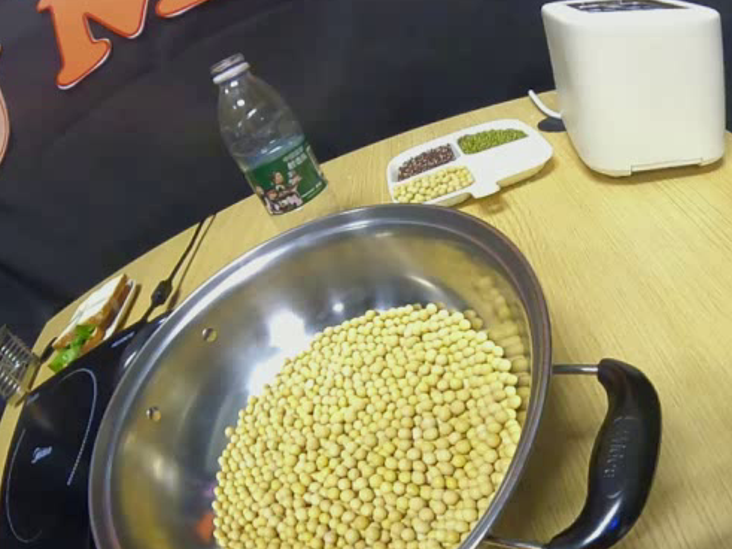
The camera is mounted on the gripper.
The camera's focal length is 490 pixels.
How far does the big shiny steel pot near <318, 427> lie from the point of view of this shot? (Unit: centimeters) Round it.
The depth is 25 cm.
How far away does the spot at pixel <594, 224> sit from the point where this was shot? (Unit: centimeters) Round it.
31 cm from the camera.
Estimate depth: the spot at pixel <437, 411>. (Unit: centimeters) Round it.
Approximately 22 cm.
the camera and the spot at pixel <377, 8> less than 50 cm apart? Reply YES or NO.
NO
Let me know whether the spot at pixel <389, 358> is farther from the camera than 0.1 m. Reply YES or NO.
YES
